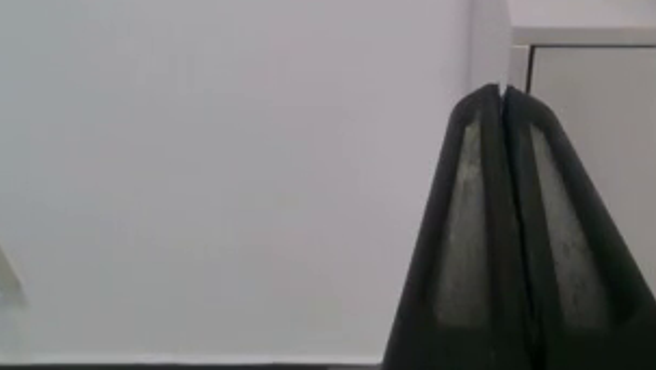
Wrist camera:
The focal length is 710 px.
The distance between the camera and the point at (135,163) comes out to 716 mm.
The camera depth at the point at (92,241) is 796 mm.
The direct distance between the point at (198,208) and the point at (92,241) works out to 129 mm.
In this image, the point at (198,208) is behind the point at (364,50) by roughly 145 mm.
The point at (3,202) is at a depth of 766 mm.
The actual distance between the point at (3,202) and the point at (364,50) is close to 409 mm.
